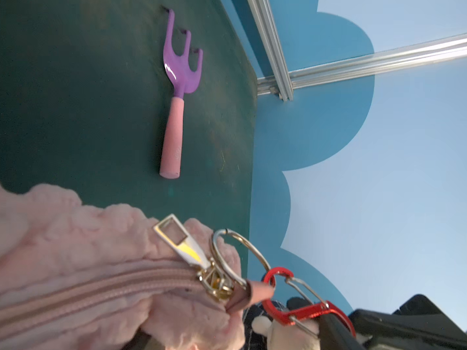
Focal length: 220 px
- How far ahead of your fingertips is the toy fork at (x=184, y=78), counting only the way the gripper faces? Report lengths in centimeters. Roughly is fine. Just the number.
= 27
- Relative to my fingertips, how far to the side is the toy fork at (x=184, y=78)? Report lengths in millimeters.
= left: 79
